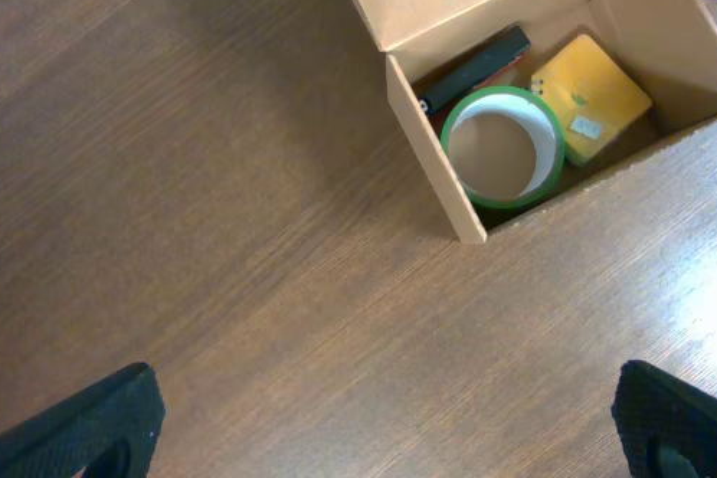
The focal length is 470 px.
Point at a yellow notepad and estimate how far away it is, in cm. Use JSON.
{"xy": [596, 101], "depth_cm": 35.8}
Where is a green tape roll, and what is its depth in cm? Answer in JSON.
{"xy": [506, 101], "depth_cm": 35.1}
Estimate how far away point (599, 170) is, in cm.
38.4
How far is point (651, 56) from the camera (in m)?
0.344
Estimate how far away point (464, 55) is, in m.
0.378
